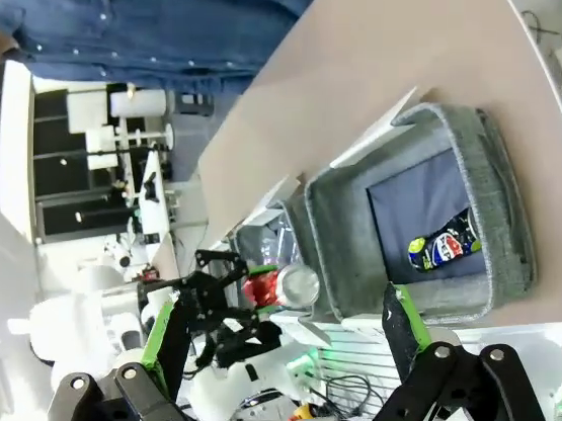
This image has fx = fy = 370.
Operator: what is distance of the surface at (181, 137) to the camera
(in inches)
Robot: around 180.8 inches
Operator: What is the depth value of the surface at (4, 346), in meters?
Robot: around 2.751 meters
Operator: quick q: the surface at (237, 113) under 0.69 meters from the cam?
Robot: nope
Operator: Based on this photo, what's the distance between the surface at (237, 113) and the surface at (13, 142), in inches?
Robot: around 230.2 inches
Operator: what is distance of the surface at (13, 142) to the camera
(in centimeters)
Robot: around 488.1 centimeters
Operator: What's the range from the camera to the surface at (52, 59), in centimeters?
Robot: around 67.1 centimeters
